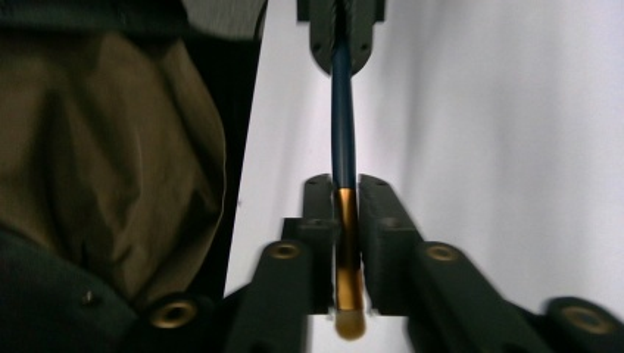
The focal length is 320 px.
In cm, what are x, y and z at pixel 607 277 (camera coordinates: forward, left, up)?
(17.3, -16.0, -5.5)

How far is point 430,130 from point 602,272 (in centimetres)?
12.1

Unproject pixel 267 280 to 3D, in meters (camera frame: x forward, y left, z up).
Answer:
(0.059, 0.008, -0.019)

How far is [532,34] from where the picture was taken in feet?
0.67

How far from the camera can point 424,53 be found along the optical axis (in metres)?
0.21

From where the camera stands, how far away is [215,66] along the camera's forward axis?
13.60 inches

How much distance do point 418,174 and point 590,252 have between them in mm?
101

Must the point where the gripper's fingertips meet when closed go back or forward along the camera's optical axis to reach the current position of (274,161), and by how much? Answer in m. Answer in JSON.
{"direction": "forward", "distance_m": 0.101}

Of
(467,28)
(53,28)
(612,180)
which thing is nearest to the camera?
(612,180)

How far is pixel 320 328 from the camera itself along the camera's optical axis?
7.49 inches

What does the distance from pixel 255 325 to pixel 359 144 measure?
16.9cm

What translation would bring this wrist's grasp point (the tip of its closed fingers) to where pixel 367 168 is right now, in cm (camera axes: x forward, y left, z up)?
(9.1, -2.6, 1.2)

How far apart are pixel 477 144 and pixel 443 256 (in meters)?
0.15

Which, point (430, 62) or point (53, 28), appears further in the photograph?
point (53, 28)

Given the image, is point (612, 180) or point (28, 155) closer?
point (612, 180)

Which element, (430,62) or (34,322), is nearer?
(430,62)

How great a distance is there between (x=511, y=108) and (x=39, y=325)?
0.40 m

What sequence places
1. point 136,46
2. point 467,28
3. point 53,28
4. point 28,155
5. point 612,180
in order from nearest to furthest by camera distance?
point 612,180 < point 467,28 < point 28,155 < point 53,28 < point 136,46

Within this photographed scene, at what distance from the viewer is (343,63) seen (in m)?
0.10

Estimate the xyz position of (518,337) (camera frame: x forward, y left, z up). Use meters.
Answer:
(0.047, -0.031, -0.024)

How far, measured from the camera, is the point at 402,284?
0.232ft

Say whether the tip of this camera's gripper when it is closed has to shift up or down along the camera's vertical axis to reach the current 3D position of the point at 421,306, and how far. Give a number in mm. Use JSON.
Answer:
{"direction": "down", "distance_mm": 18}

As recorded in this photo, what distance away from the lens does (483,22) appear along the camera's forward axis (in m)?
0.21

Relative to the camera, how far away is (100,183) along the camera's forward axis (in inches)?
10.88

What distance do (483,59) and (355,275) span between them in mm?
185

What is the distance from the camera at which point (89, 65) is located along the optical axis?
11.18 inches

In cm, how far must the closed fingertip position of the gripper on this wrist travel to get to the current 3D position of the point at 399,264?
4.5
